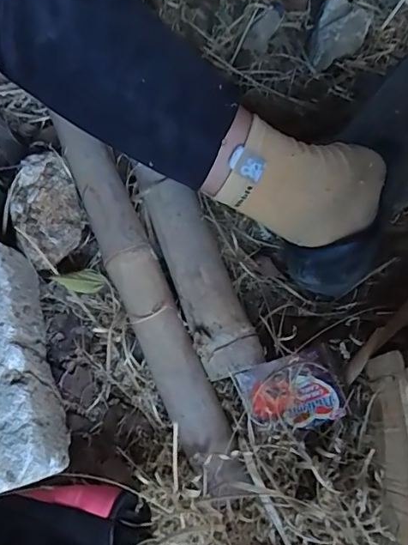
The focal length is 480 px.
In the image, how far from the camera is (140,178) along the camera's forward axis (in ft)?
1.632

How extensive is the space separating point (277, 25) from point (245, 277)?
0.315 metres

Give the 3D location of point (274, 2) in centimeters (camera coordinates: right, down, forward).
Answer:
(8.7, -33.1, 58.1)

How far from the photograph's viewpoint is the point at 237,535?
16.23 inches

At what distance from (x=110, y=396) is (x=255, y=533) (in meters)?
0.173

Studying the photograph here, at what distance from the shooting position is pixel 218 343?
0.427 meters

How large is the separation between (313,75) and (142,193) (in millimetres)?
263

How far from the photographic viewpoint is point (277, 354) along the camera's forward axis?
45.6 centimetres

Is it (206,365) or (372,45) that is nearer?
(206,365)

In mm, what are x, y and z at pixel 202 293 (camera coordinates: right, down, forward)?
(-1, 19, 442)

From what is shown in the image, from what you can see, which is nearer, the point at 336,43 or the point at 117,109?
the point at 117,109

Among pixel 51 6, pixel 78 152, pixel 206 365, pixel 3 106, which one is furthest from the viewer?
pixel 3 106

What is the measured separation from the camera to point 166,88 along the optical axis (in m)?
0.385

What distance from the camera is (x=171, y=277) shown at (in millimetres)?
464

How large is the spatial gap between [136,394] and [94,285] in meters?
0.114

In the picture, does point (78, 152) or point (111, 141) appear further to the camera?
point (78, 152)

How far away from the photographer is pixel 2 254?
1.314 ft

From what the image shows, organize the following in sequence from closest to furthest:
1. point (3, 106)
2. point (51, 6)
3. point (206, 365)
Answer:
point (51, 6) → point (206, 365) → point (3, 106)

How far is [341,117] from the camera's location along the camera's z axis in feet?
1.781

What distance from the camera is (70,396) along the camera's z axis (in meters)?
0.459

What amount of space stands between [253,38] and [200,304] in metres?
0.336

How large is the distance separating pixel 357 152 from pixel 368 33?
0.815 ft

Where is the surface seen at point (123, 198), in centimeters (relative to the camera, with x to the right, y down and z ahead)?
(-8.0, -7.4, 47.9)
